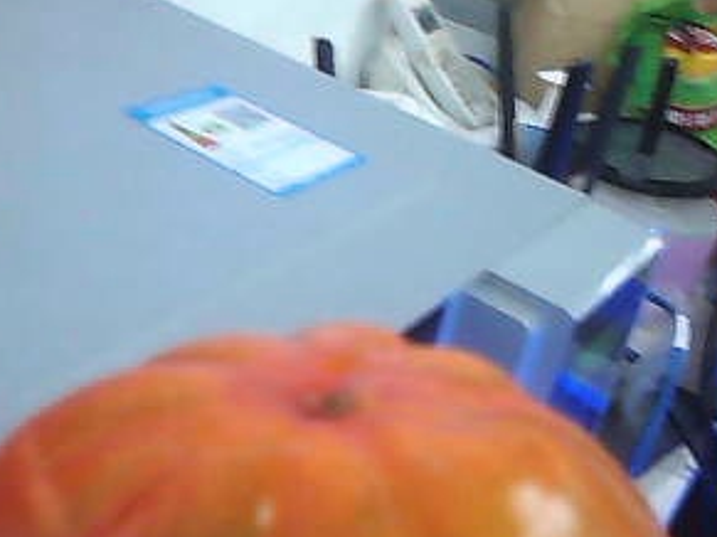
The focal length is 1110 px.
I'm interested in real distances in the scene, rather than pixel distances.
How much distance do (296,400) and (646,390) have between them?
1.901 feet

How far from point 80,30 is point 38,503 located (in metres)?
0.348

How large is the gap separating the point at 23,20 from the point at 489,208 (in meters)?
0.182

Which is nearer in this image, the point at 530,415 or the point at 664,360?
the point at 530,415

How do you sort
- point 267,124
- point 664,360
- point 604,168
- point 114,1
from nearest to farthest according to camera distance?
point 267,124 < point 114,1 < point 664,360 < point 604,168

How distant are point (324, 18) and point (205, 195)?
68.9 cm

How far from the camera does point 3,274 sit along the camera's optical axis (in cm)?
26.5

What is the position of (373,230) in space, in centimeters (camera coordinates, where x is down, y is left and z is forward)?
(-1.1, -0.4, 32.2)

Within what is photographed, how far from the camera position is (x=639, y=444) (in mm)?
615

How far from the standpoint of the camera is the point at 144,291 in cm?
27.1

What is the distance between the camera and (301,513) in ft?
0.248

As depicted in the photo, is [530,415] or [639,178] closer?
[530,415]

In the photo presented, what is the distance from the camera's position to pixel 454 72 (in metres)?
1.020

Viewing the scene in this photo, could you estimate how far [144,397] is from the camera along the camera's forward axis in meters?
0.092

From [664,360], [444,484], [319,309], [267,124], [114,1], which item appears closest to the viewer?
[444,484]

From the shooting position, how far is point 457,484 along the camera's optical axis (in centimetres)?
8.0

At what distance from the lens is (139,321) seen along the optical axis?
0.260 metres

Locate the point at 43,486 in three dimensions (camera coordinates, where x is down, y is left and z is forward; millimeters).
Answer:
(16, 23, 83)

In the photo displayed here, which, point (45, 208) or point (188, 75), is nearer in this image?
point (45, 208)

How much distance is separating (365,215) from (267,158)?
40mm

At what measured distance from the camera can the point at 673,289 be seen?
837mm

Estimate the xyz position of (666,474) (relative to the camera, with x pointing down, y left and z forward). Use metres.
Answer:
(0.128, -0.192, 0.696)
